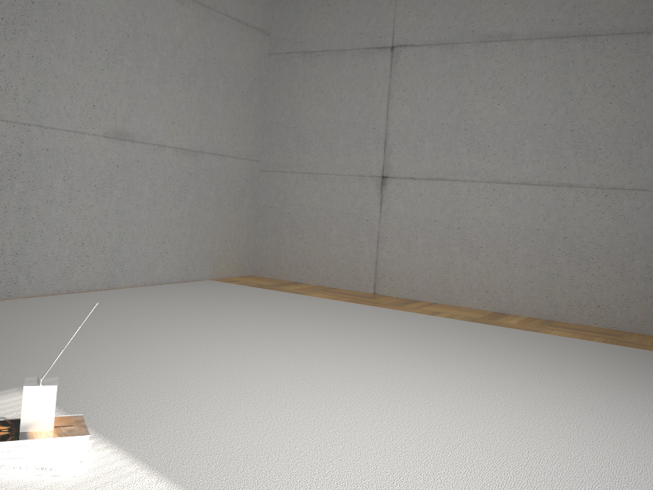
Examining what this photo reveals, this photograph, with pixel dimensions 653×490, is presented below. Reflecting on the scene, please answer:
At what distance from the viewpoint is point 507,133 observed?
5.63m

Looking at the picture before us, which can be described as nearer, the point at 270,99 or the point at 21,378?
the point at 21,378

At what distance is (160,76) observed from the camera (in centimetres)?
547

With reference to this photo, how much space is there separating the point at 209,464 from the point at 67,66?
11.7ft

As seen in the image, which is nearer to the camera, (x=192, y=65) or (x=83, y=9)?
(x=83, y=9)

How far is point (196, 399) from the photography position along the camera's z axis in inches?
105

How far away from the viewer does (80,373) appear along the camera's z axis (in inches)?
113

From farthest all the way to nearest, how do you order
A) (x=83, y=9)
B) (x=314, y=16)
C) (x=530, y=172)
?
(x=314, y=16) → (x=530, y=172) → (x=83, y=9)

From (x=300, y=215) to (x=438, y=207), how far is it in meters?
1.43

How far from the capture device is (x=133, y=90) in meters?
5.22

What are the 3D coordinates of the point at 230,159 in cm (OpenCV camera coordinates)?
(-93, -83, 643)

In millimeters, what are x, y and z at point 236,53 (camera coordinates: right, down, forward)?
(-871, -1854, 6329)

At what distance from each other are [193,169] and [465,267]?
256 cm

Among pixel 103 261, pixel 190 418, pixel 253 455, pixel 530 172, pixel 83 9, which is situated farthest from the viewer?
pixel 530 172

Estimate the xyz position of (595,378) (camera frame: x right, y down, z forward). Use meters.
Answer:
(1.40, 0.69, 3.58)

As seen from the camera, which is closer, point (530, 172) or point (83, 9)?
point (83, 9)

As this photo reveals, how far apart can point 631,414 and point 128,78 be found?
164 inches

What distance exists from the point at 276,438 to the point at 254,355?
1172 millimetres

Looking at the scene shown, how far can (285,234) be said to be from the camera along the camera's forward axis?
6725mm

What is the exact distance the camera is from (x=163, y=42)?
215 inches

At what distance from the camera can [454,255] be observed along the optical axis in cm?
589

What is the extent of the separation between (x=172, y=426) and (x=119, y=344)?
1.25 meters

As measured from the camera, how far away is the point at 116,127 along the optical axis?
5.11 meters
